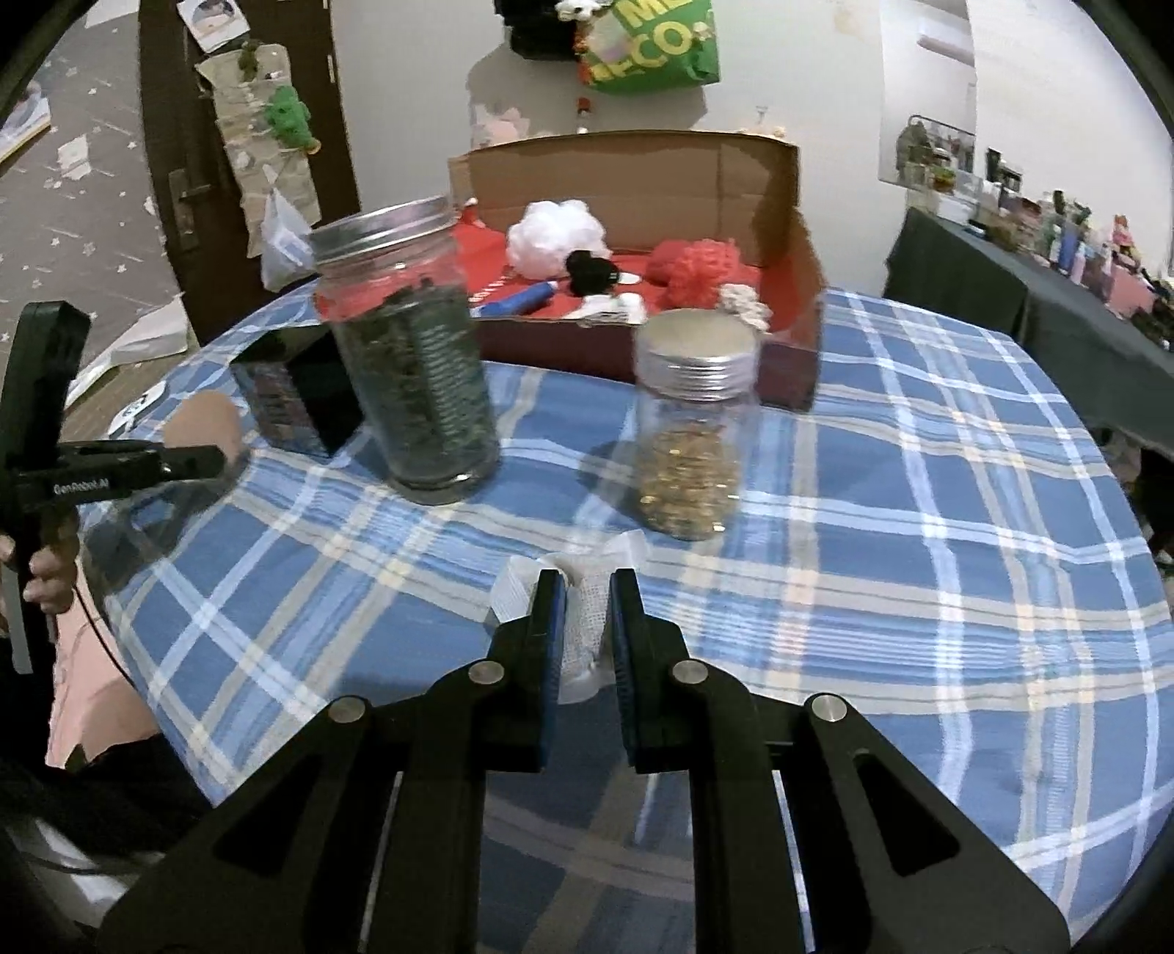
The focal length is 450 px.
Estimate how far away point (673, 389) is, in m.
0.13
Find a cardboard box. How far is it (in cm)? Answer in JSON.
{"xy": [666, 183], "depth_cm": 38.5}
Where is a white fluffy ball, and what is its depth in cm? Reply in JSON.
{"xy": [552, 230], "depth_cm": 36.1}
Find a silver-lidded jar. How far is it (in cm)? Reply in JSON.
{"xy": [695, 359], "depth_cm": 12.6}
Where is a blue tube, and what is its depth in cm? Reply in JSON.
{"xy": [536, 296], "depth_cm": 32.5}
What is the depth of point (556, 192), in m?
0.43
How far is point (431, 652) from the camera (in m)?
0.14
